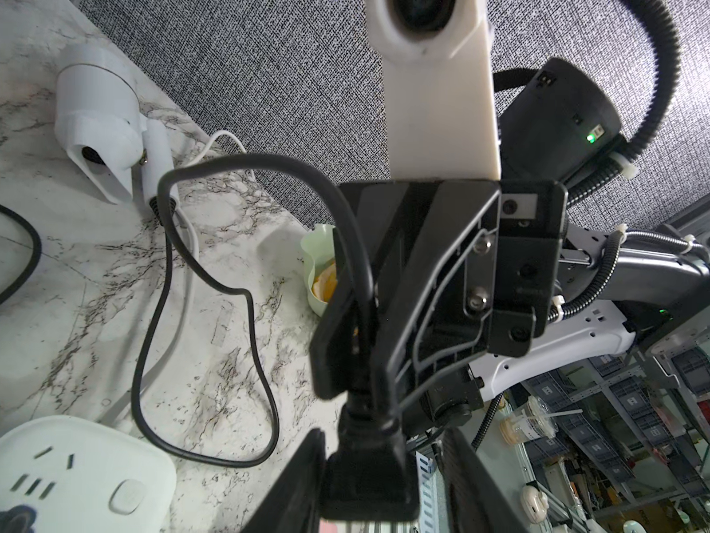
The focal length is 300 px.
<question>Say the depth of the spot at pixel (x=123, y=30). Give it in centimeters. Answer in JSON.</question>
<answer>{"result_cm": 51.9}</answer>
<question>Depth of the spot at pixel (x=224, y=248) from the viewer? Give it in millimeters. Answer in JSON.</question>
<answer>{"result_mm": 397}</answer>
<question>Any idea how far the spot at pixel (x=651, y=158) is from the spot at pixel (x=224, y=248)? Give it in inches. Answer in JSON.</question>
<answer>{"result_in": 30.2}</answer>
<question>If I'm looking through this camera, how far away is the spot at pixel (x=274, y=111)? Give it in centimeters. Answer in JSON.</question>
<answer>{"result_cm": 55.0}</answer>
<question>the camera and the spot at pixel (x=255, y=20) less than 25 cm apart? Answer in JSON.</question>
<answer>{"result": false}</answer>
